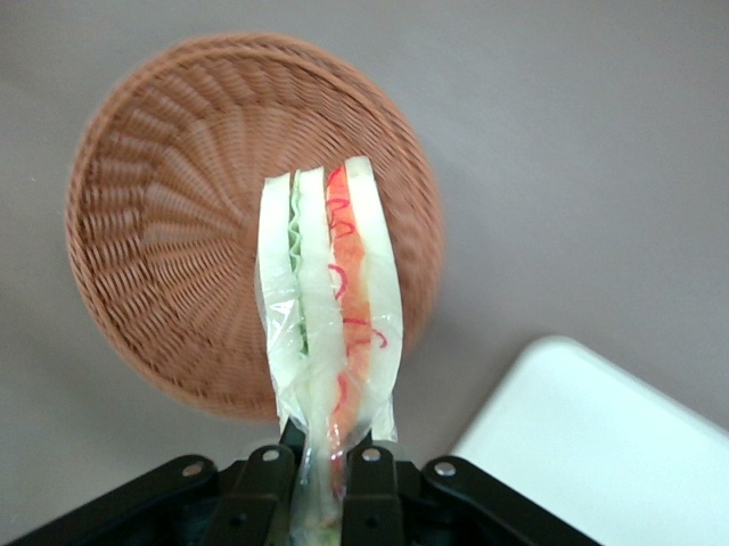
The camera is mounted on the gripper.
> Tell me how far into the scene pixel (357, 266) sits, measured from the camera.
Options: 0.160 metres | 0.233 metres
0.160 metres
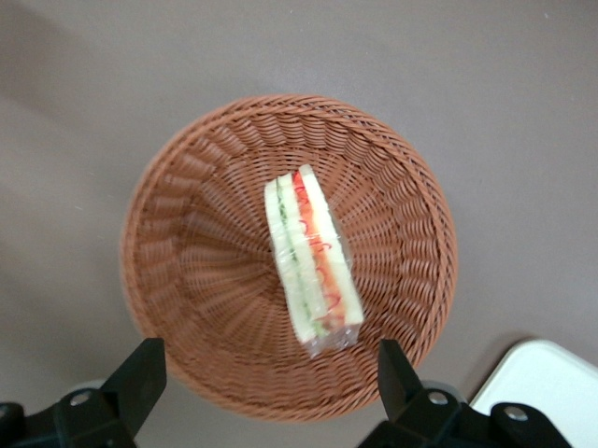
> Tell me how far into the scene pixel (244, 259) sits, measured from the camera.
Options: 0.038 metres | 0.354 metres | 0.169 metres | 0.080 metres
0.354 metres
